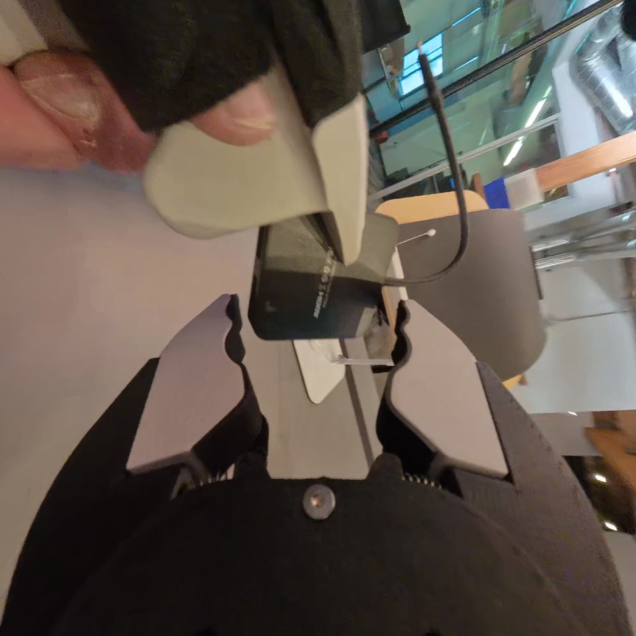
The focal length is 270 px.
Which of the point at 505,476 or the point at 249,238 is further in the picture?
the point at 249,238

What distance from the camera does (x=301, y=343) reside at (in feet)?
1.451

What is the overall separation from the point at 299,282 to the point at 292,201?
0.124ft

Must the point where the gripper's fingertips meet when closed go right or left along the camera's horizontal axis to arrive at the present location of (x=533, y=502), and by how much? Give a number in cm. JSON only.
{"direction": "right", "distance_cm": 4.3}

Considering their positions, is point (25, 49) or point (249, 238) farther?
point (249, 238)

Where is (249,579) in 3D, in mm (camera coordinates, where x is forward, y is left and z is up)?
(40, 10, -40)

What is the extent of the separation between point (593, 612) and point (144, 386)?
0.101m

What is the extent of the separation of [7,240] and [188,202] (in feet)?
0.621

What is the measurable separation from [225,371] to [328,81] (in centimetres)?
7.8

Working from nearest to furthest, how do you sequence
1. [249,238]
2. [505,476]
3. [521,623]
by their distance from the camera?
[521,623] < [505,476] < [249,238]

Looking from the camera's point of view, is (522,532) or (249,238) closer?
(522,532)

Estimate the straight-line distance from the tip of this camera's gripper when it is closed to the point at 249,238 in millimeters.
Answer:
281

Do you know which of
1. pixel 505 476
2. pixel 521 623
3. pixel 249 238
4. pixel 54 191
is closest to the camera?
pixel 521 623

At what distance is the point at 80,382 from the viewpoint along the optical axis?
18.5 centimetres

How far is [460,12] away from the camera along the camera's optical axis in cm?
417.5

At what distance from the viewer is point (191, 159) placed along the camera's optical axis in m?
0.065

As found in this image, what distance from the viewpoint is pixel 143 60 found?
0.155 ft

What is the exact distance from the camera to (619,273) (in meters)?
3.427

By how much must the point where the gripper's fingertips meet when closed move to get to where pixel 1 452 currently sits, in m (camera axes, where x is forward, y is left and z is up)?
(0.005, 0.175, -0.085)

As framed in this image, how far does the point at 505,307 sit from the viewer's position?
46.7 centimetres

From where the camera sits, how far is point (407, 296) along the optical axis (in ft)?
1.217

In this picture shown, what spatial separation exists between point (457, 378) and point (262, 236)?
0.081 meters

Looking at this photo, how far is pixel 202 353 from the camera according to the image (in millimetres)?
87

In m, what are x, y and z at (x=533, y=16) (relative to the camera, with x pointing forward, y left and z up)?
(3.096, -2.500, 3.503)

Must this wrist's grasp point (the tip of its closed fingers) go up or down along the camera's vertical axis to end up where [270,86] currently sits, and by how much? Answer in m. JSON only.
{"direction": "up", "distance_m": 0.041}

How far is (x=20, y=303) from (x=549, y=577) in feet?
0.855

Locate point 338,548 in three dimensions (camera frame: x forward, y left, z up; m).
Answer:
(0.044, -0.003, -0.038)
